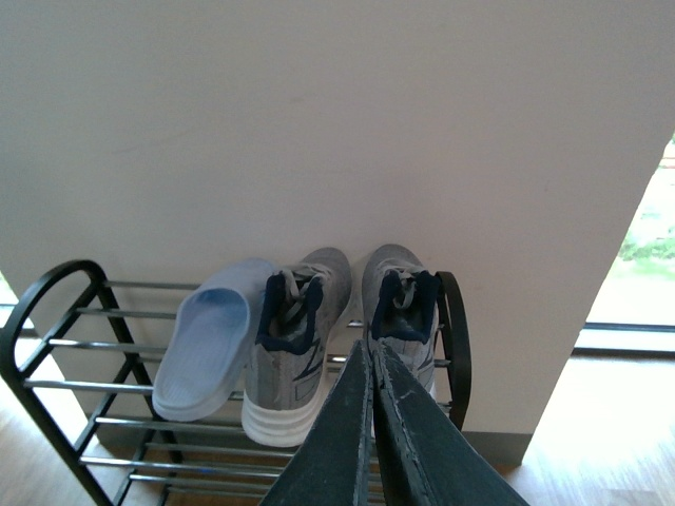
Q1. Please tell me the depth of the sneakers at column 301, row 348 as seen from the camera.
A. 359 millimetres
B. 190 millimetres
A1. A

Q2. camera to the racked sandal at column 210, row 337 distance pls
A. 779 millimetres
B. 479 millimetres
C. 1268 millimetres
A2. B

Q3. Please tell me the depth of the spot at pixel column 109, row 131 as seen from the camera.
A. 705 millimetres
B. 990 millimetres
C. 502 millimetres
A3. C

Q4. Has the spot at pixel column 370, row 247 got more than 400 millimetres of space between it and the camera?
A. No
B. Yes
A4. B

